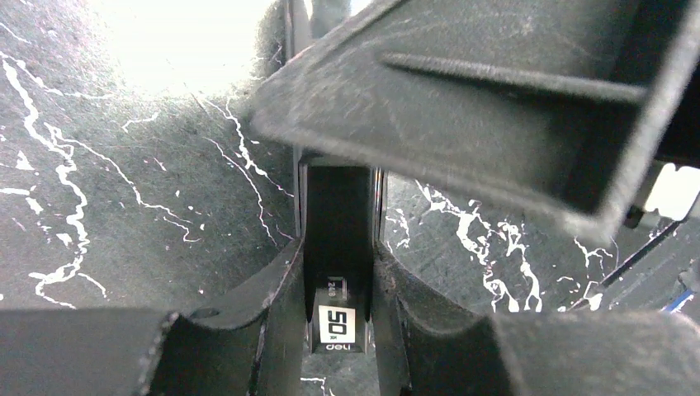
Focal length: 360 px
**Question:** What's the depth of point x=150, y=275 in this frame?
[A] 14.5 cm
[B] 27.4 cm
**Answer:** [A]

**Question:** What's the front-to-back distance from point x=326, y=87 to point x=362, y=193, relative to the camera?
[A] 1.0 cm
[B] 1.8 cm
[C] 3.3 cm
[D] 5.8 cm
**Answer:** [C]

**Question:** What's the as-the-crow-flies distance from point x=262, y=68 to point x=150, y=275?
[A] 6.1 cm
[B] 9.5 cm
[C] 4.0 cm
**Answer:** [B]

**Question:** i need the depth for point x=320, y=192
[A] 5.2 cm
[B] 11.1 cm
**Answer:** [B]

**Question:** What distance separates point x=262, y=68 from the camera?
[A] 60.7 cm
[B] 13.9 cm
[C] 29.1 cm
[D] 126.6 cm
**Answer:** [B]

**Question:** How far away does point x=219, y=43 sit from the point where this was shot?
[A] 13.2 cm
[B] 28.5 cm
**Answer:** [A]

